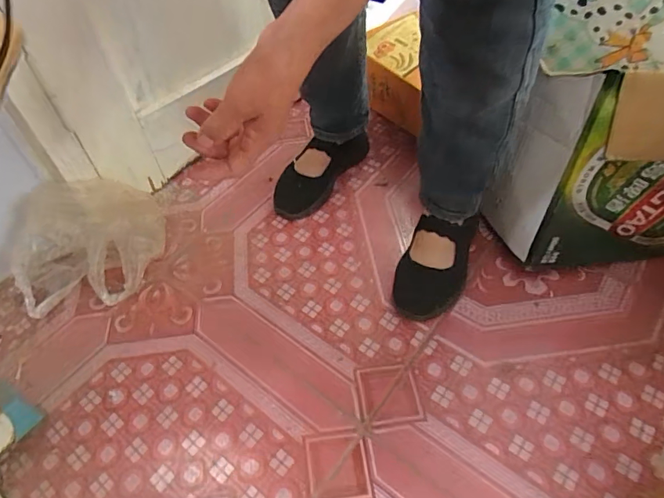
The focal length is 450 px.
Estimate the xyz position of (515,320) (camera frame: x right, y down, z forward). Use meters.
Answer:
(0.253, 0.099, 0.635)

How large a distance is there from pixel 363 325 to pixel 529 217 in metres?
0.268

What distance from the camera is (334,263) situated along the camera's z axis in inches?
27.64

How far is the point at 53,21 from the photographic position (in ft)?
1.778

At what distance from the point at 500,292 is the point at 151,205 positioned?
1.826 feet

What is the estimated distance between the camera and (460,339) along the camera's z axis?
24.72 inches

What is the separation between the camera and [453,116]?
0.488m

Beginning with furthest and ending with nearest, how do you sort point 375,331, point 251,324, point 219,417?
1. point 251,324
2. point 375,331
3. point 219,417

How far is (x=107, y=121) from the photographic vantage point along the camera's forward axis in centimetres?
67.4

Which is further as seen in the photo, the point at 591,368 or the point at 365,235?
the point at 365,235

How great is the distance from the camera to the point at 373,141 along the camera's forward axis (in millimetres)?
873

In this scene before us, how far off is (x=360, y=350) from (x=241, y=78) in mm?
401

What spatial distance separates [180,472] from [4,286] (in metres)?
0.438

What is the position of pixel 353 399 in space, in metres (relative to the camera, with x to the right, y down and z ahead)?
(0.026, 0.191, 0.571)

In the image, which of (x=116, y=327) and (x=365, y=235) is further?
(x=365, y=235)

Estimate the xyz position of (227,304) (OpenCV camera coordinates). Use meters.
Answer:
(-0.217, 0.115, 0.914)

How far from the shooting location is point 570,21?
563 millimetres

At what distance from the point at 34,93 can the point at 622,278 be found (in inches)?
33.82

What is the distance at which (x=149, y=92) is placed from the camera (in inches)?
28.18

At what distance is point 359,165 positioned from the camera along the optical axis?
2.758ft

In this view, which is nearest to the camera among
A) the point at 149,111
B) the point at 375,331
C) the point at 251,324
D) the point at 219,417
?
the point at 219,417

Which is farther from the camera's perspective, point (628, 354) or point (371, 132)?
point (371, 132)

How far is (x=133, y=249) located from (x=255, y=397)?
0.304 metres
